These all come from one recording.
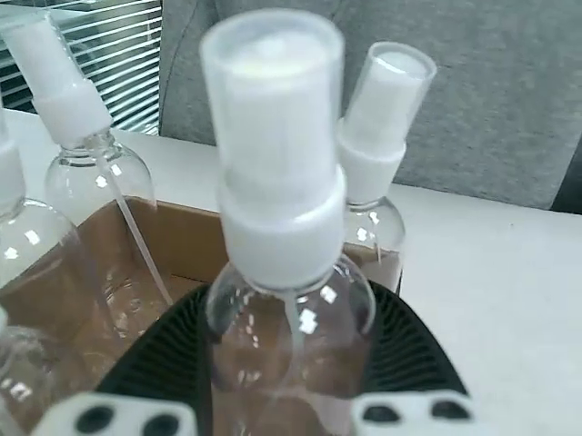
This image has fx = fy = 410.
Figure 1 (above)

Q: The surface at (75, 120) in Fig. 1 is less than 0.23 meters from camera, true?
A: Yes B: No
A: A
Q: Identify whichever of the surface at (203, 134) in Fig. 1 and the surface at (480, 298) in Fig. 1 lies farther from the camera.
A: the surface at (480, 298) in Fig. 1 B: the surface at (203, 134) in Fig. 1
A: B
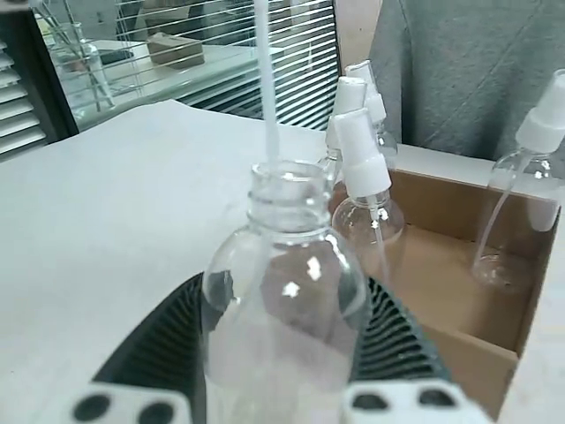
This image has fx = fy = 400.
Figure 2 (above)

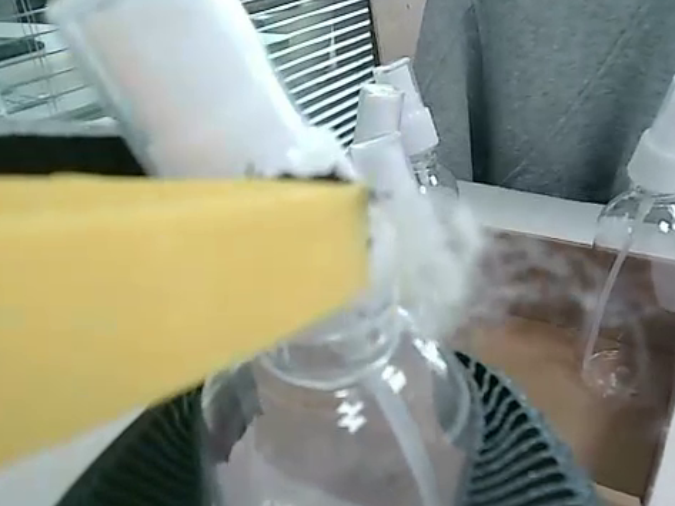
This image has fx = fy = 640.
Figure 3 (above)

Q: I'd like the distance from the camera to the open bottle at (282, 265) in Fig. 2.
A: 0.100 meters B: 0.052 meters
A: A
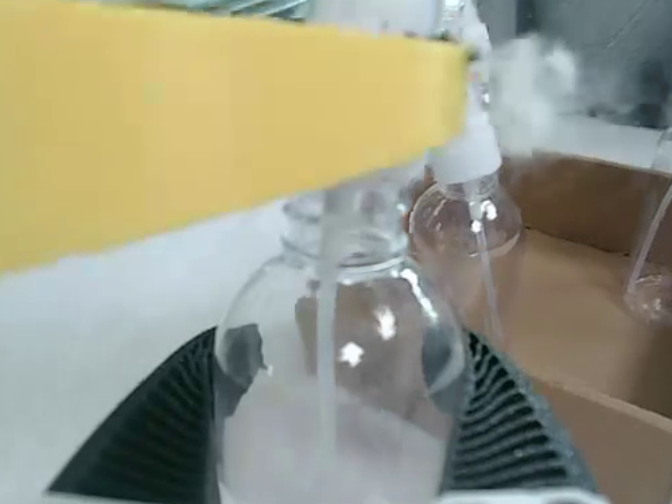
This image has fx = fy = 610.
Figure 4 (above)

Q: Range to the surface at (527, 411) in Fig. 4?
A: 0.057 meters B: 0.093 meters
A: B
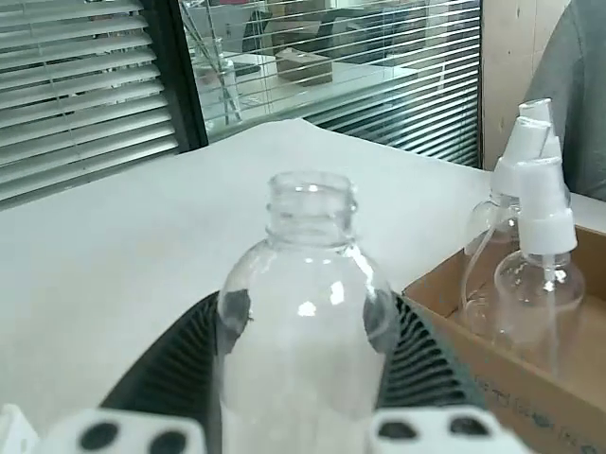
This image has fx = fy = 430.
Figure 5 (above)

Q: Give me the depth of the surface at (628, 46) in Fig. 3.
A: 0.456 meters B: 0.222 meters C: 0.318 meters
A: A
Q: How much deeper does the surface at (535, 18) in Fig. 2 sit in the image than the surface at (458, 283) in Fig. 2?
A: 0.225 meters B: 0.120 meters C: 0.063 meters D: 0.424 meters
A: C
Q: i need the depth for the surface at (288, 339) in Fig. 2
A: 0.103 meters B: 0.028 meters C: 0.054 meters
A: A
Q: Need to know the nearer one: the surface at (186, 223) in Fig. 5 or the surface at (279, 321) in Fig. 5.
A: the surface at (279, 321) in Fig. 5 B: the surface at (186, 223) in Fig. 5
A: A
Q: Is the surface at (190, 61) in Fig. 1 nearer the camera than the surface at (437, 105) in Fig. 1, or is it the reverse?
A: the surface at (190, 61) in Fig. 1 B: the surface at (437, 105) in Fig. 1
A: B
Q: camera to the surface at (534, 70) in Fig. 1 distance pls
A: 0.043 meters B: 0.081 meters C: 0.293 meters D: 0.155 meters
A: C
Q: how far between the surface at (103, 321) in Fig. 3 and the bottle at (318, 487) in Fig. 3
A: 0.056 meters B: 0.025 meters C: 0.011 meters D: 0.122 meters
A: A
